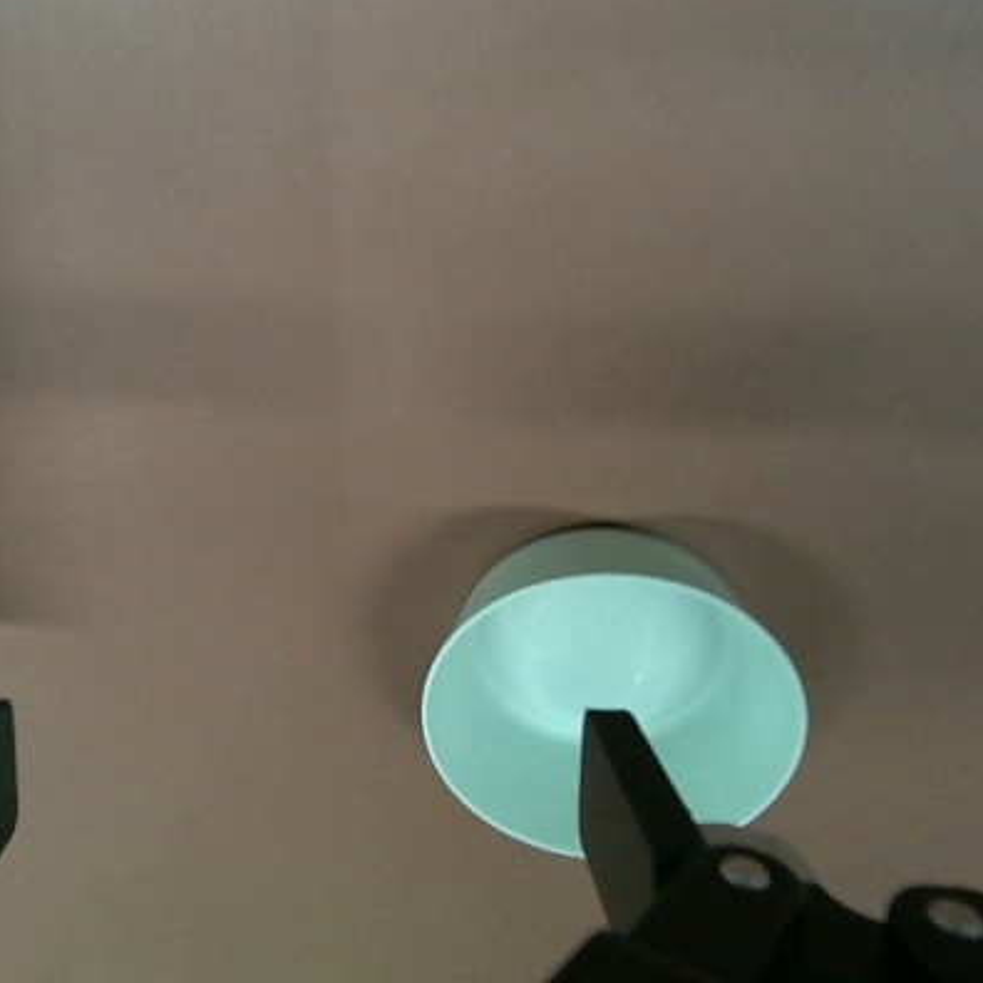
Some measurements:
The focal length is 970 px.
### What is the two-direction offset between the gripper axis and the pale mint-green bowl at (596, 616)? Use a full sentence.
To center the pale mint-green bowl at (596, 616) on the tool axis, the gripper moves 94 mm to the right and 31 mm down.

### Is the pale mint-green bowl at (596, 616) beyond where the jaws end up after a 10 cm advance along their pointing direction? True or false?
True.

